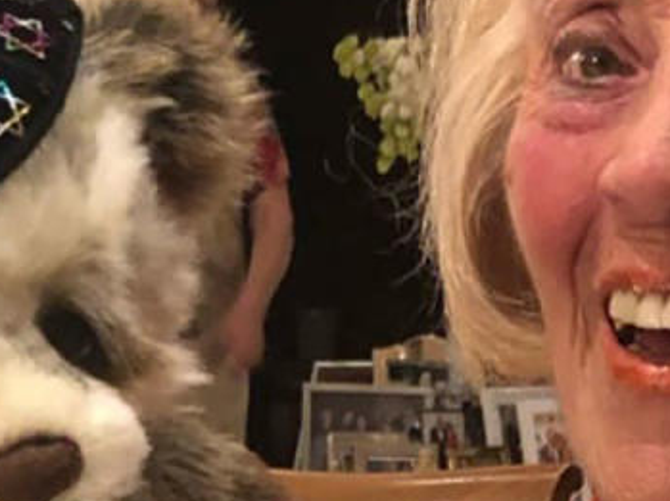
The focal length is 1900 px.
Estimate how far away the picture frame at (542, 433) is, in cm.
359.8
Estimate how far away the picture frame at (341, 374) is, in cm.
413.7
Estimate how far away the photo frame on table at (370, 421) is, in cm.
391.4
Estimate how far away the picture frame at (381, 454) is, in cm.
384.2
